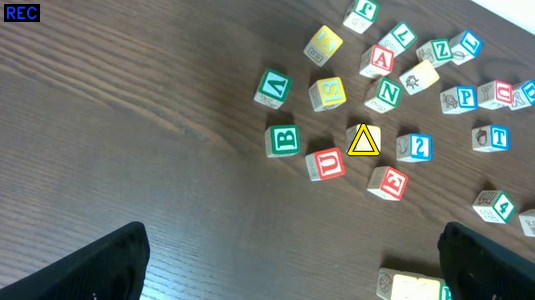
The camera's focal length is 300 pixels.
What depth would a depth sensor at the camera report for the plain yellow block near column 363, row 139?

about 342 millimetres

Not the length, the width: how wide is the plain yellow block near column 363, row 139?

about 38 millimetres

